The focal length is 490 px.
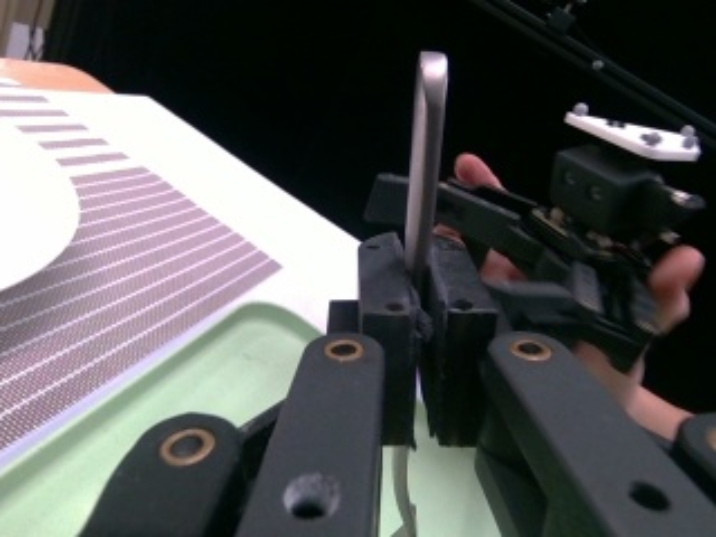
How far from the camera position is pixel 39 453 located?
0.175 metres

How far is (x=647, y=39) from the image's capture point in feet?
3.003

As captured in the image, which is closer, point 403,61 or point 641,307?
point 641,307

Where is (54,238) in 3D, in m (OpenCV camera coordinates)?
(-0.149, -0.015, 0.237)

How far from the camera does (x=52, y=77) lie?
51.9cm

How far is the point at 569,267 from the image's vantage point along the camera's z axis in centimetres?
21.2

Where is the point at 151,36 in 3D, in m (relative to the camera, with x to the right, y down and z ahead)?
(-0.521, -0.582, 1.213)

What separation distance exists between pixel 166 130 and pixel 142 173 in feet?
0.396

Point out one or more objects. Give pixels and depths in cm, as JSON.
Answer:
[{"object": "handle", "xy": [430, 144], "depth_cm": 8.4}]

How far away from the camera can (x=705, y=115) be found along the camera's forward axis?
36.28 inches

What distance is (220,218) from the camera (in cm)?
41.8

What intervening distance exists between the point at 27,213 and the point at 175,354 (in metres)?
0.106

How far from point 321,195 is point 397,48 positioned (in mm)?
381

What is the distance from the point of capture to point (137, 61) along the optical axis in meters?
1.246

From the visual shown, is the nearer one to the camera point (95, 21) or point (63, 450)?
point (63, 450)

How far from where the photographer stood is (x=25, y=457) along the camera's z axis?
17.1cm

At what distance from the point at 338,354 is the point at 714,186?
1.154m

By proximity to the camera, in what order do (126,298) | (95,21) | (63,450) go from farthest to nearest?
1. (95,21)
2. (126,298)
3. (63,450)
